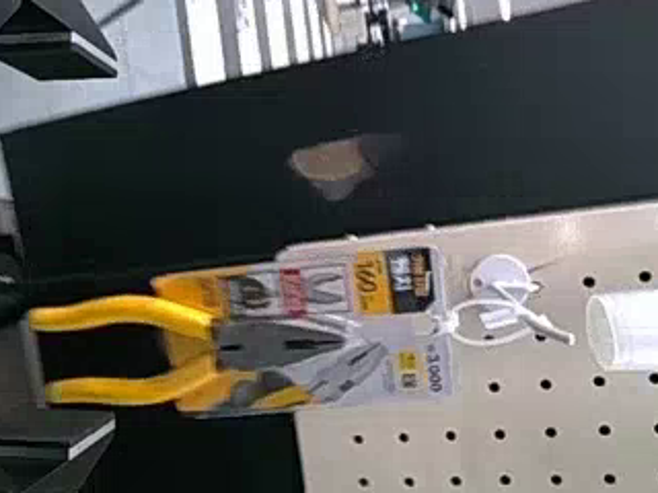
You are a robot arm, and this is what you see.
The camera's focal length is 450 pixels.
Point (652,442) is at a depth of twenty-five centimetres.
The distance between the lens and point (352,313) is twenty centimetres.
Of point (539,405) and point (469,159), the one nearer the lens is point (539,405).
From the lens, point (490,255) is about twenty-six centimetres away.
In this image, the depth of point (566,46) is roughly twenty-eight centimetres.
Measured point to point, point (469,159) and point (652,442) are twenty centimetres apart.
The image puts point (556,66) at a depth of twenty-nine centimetres.
